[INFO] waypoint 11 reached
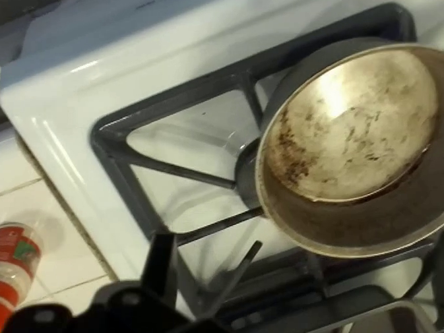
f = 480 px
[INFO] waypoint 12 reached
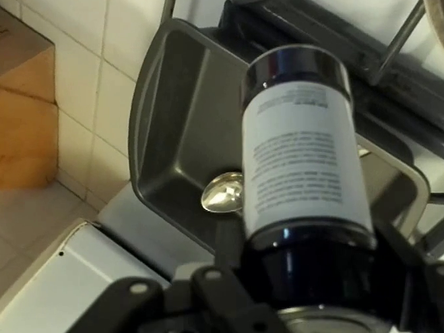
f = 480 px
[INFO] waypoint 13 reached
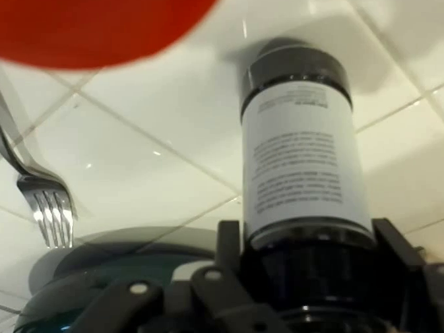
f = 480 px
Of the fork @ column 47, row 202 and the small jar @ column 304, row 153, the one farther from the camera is the fork.
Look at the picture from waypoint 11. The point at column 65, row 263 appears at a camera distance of 0.435 m.
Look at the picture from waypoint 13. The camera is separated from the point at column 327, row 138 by 0.167 m.
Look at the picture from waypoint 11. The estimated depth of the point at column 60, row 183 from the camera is 0.400 m.
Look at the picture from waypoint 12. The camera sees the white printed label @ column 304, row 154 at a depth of 0.152 m.
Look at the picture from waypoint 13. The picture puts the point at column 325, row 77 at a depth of 0.184 m.
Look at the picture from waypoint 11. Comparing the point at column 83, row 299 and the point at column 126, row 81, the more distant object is the point at column 83, row 299.
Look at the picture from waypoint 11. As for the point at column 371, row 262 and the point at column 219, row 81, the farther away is the point at column 371, row 262.
